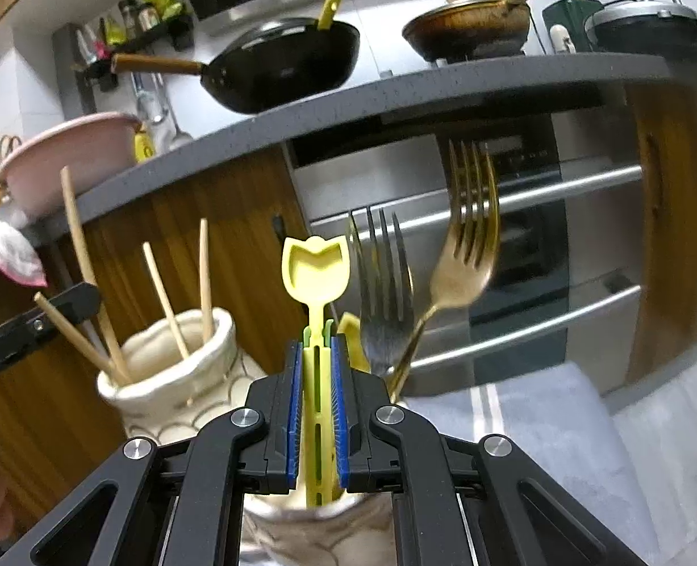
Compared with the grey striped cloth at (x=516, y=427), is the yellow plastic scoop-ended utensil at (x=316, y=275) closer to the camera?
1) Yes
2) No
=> 1)
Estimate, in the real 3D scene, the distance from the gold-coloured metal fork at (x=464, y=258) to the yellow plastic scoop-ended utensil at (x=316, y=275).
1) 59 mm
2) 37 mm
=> 1)
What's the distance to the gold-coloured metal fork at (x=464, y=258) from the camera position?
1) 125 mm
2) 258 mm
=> 1)
